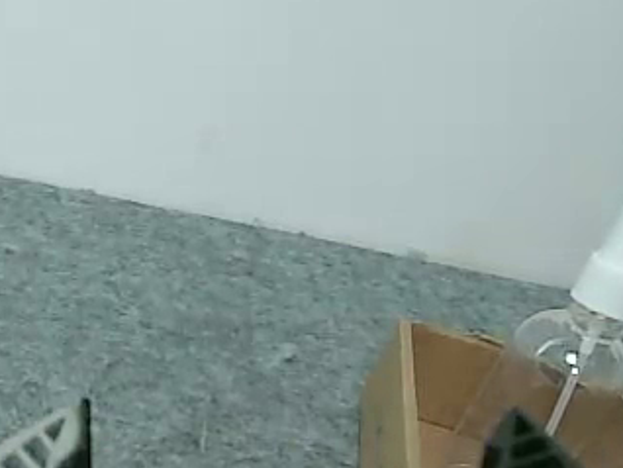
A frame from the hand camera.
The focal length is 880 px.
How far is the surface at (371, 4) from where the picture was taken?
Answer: 56.4cm.
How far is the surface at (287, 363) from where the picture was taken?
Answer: 50.5cm.
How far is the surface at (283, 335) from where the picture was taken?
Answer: 52.5cm.
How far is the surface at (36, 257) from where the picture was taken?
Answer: 51.3cm.
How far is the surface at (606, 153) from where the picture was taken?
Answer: 63.2cm.
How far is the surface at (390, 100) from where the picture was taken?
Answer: 60.2cm.
